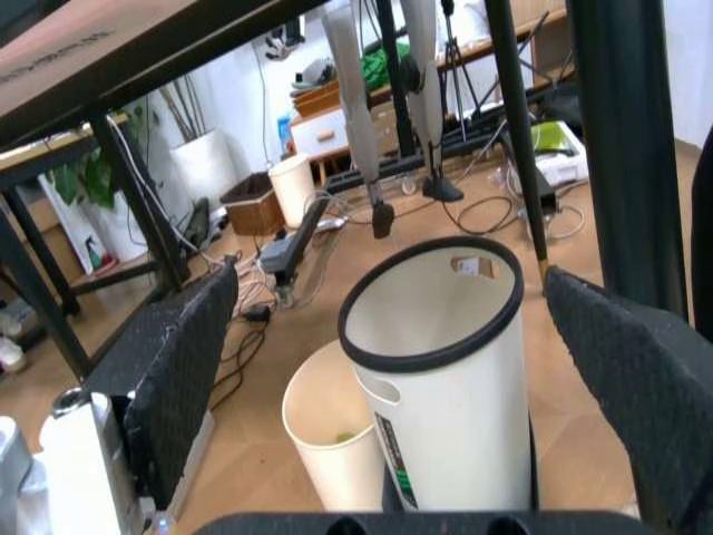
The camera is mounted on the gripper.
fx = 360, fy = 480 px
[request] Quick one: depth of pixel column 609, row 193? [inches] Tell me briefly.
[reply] The camera is 8.2 inches from pixel column 609, row 193.
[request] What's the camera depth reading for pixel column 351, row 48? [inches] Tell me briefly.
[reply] Close to 40.2 inches.
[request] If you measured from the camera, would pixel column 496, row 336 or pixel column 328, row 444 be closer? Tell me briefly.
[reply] Closer: pixel column 496, row 336
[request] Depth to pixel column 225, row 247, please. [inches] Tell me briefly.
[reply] The depth is 90.3 inches.
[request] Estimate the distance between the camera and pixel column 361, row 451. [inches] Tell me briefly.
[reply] Roughly 22.1 inches.
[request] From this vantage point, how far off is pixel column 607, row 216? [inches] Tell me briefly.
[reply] 8.5 inches.
